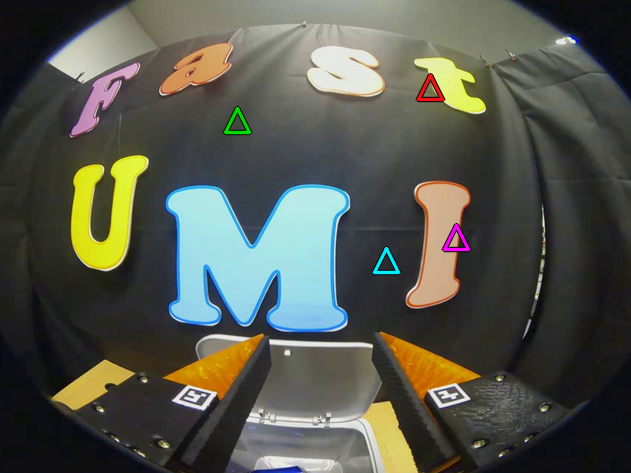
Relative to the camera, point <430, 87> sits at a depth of forty-one centimetres.
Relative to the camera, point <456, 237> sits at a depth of forty-three centimetres.
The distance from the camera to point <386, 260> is forty-one centimetres.
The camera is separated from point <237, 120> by thirty-nine centimetres.
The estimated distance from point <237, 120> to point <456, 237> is fifty-three centimetres.
